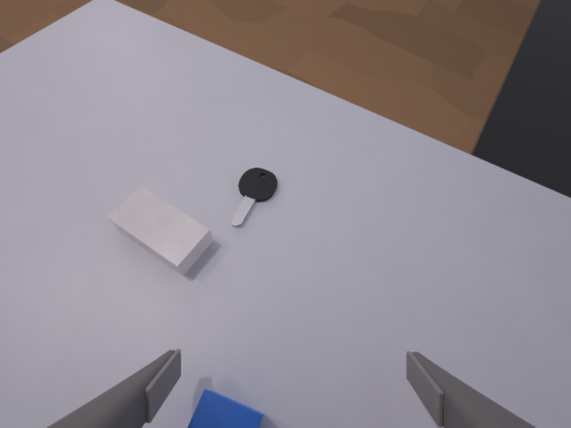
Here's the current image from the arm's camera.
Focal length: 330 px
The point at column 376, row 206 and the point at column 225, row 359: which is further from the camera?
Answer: The point at column 376, row 206.
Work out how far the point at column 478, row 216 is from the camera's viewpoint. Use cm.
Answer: Roughly 23.7 cm.
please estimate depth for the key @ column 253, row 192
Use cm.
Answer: Roughly 23.7 cm.
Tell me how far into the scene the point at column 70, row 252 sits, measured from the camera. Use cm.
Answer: Roughly 21.4 cm.
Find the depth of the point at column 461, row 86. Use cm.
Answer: Roughly 30.9 cm.
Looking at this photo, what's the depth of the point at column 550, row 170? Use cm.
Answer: Roughly 119.5 cm.
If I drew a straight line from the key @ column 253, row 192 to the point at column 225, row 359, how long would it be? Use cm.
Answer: Roughly 11.0 cm.
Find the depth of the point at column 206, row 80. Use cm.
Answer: Roughly 30.0 cm.
